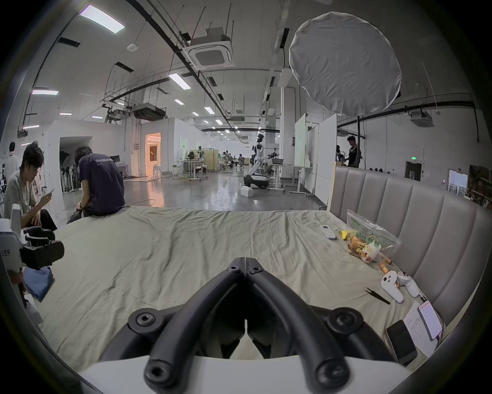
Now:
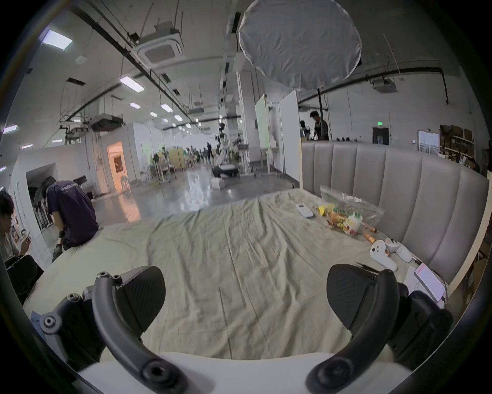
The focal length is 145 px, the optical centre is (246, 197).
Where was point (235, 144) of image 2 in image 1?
[270, 157]
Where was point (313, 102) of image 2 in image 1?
[352, 128]
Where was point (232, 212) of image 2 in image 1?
[258, 219]
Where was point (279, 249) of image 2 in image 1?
[297, 262]
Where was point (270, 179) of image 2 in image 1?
[298, 197]
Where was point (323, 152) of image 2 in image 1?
[355, 178]
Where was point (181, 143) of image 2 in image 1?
[217, 146]
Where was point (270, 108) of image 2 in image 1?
[309, 128]
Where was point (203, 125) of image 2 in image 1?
[242, 133]
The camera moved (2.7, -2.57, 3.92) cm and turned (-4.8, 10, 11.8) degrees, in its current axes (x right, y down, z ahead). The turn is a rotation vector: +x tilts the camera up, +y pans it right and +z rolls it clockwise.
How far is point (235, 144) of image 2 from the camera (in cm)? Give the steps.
Same point in image 1: (270, 157)
Lens distortion: small
With the camera's turn undone = (270, 157) rotated by (4.8, -10, -11.8) degrees = (235, 142)
Shift in y = 142 − 144 = -2 px, too small to triangulate
Depth ≈ 394.8 cm
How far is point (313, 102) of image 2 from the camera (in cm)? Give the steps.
Same point in image 1: (352, 128)
Lens distortion: too large to triangulate
Depth ≈ 697.9 cm
